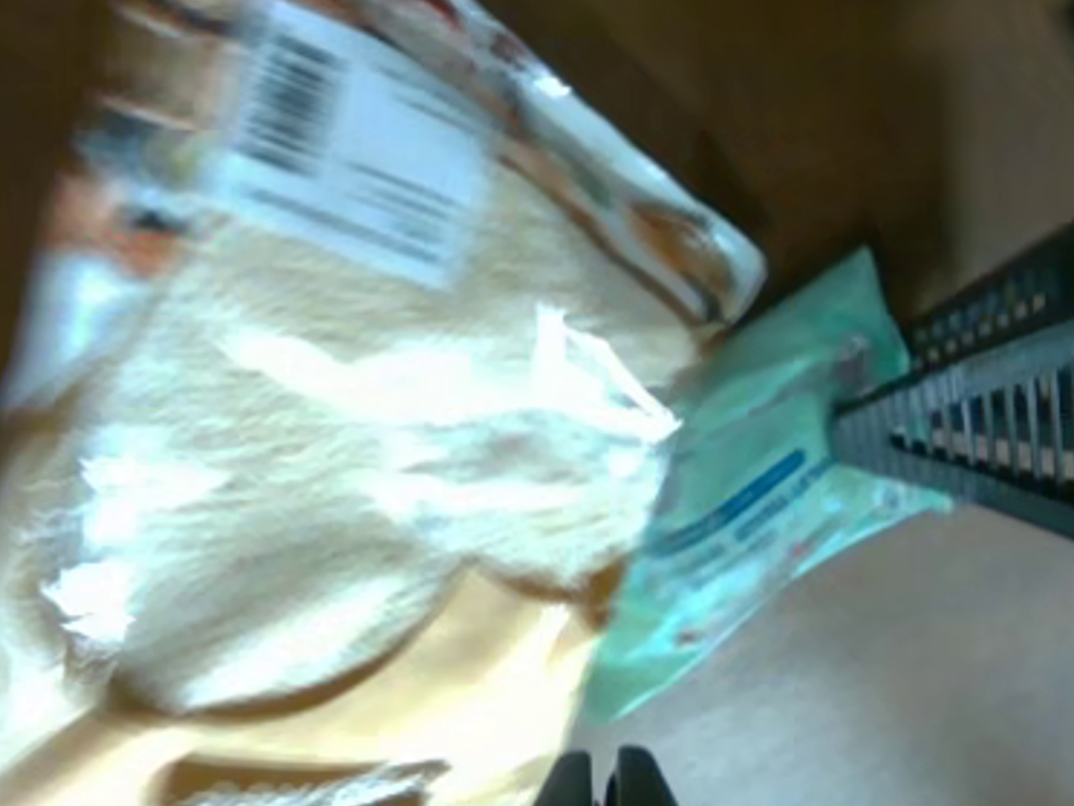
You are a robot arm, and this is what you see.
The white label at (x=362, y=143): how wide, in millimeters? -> Approximately 44 millimeters.
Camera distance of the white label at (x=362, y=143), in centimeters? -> Approximately 16.9 centimeters.
